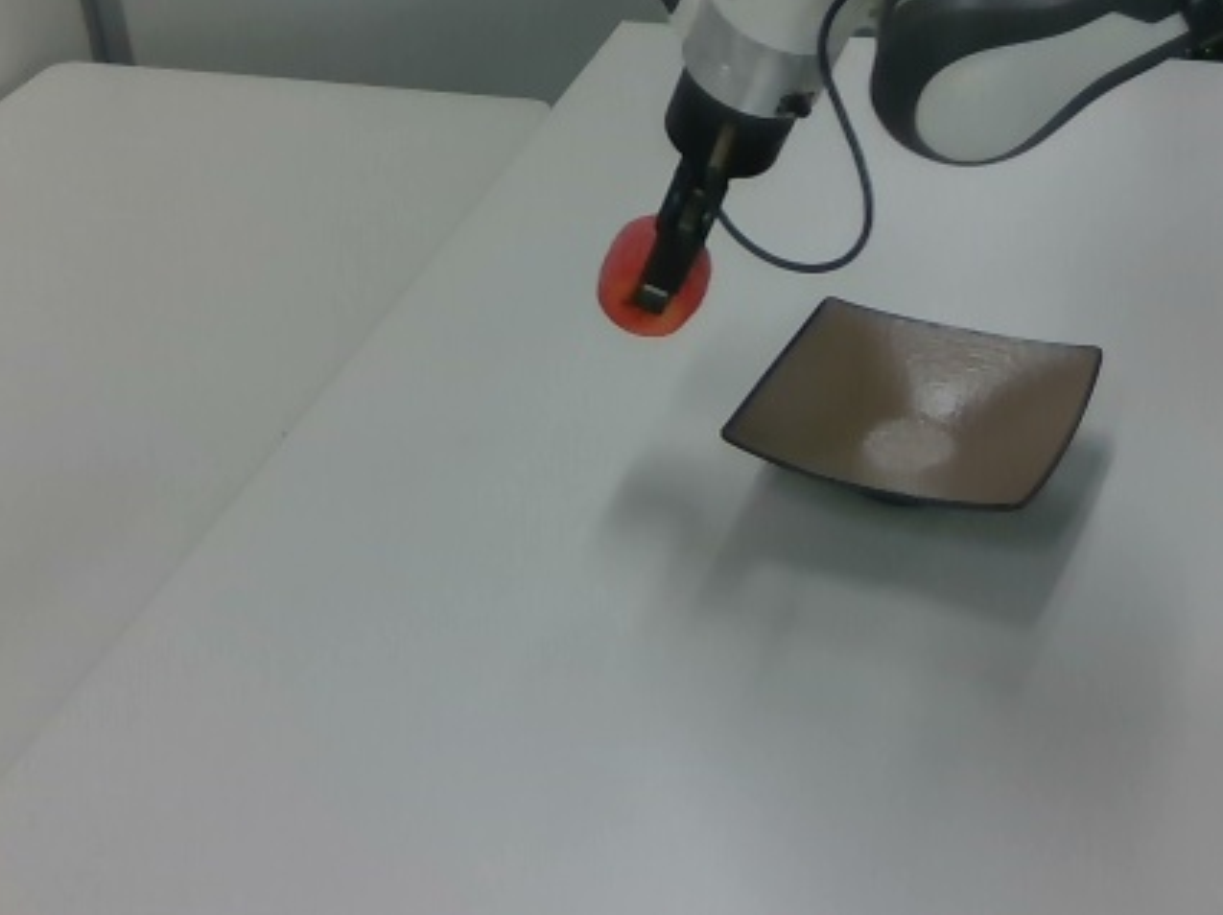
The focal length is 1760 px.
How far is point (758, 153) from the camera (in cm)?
104.3
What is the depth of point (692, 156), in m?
1.050
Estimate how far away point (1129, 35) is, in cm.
86.0
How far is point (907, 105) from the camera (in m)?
0.896
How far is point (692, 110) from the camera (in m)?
1.034
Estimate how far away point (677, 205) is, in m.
1.078
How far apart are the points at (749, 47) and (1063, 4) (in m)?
0.180
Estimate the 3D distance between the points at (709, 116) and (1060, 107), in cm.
21.4
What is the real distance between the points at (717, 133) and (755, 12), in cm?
8.8
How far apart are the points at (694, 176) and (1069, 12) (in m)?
0.263
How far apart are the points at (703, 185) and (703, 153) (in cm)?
2.3
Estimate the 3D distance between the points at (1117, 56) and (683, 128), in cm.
26.5
